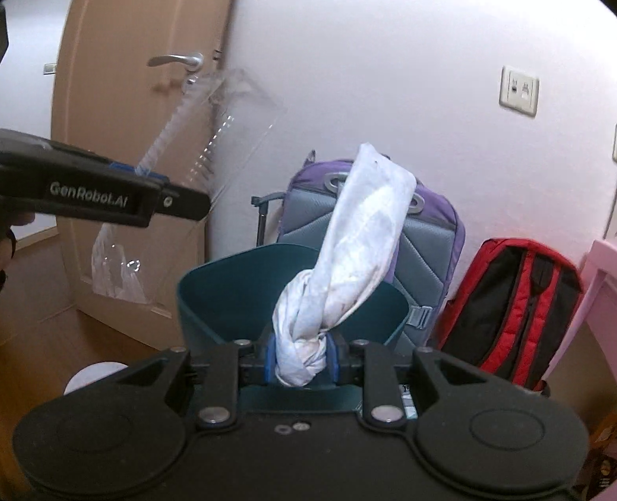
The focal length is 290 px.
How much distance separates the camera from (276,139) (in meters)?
0.69

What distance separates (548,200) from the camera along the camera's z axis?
0.45 meters

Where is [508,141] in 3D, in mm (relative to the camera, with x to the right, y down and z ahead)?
(400, -222, 458)

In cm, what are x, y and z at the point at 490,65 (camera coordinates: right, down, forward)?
(36.9, -37.8, 42.0)

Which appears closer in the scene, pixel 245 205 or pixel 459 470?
pixel 459 470

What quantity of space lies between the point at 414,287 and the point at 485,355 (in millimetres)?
233

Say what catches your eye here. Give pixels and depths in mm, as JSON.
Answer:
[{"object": "knotted white rag", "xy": [344, 269], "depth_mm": 125}]

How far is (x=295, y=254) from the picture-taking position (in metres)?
0.44

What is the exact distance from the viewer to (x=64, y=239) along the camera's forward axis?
0.94 m

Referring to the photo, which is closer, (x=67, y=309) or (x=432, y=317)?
(x=432, y=317)

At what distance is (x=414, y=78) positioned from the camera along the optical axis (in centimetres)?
50.5

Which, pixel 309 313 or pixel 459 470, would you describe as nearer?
pixel 459 470

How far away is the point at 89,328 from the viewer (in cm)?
101.1

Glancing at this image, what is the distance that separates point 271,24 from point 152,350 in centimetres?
118.9

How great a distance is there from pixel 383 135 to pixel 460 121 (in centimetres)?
16.9

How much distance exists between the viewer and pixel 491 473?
32 mm

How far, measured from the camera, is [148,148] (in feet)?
2.28

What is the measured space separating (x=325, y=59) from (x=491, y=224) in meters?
0.51
